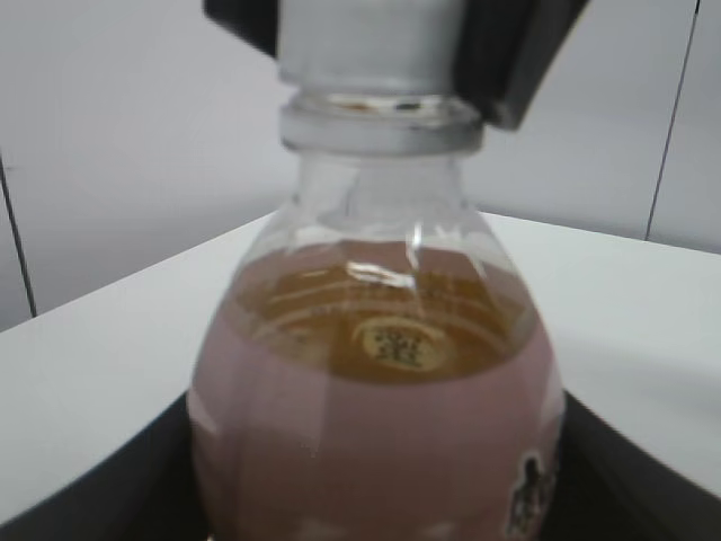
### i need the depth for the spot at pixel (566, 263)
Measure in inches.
21.2

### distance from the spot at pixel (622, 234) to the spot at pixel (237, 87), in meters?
0.465

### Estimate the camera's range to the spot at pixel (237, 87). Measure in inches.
25.4

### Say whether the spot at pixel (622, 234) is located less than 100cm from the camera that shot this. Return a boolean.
True

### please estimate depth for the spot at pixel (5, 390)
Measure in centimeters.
35.3

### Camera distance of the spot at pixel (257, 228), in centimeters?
62.7

